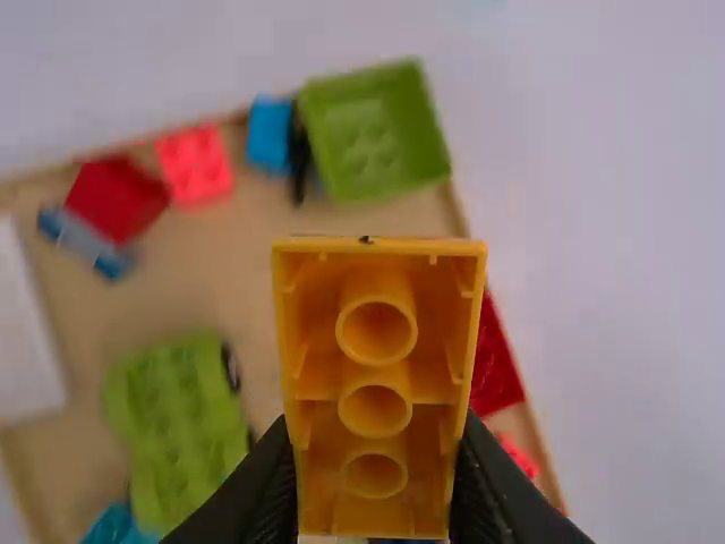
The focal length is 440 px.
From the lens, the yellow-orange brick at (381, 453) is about 3.3 inches away.
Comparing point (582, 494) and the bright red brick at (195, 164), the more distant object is point (582, 494).
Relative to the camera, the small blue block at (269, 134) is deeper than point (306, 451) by 5.4 inches.
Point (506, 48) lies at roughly 11.1 inches from the camera.
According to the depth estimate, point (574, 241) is 11.3 inches from the camera.
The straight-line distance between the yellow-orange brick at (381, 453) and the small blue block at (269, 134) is 7.2 inches.
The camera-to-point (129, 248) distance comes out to 9.3 inches.
